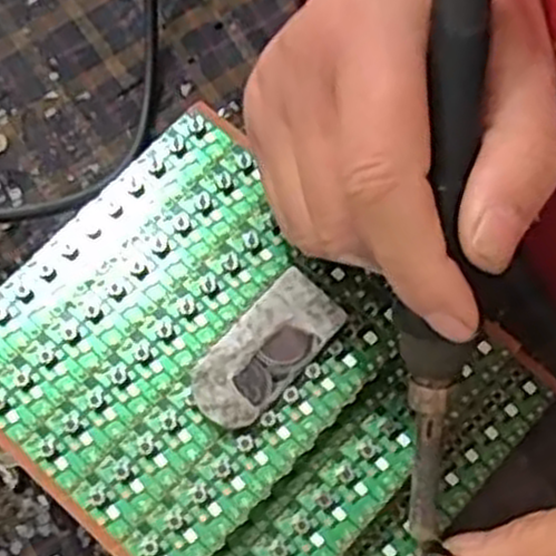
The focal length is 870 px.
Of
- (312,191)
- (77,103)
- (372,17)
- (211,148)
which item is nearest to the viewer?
(372,17)

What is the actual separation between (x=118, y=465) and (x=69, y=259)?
7.0 centimetres

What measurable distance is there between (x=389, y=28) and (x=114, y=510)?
0.149 meters

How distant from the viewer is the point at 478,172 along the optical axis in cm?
20.9

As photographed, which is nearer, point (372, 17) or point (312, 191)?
point (372, 17)

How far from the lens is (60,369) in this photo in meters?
0.264

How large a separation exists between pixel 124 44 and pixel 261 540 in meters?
0.193

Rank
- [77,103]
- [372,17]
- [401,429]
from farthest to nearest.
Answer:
[77,103] > [401,429] > [372,17]

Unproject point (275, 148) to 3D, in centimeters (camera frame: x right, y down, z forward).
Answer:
(-0.1, -3.6, 24.5)

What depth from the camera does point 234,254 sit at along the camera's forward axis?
0.914ft

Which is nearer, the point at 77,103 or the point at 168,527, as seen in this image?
the point at 168,527

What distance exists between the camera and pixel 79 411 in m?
0.258

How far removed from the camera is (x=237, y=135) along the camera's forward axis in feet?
0.966

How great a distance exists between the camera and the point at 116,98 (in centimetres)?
32.6

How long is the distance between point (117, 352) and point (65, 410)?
23 mm

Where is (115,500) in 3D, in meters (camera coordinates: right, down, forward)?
(-0.047, 0.064, 0.247)

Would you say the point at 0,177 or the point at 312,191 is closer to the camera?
the point at 312,191

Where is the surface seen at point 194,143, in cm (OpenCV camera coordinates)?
(-2.8, -4.5, 29.6)

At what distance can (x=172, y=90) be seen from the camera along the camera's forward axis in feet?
1.078

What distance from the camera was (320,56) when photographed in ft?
0.722

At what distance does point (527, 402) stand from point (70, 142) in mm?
184

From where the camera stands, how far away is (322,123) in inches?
8.80
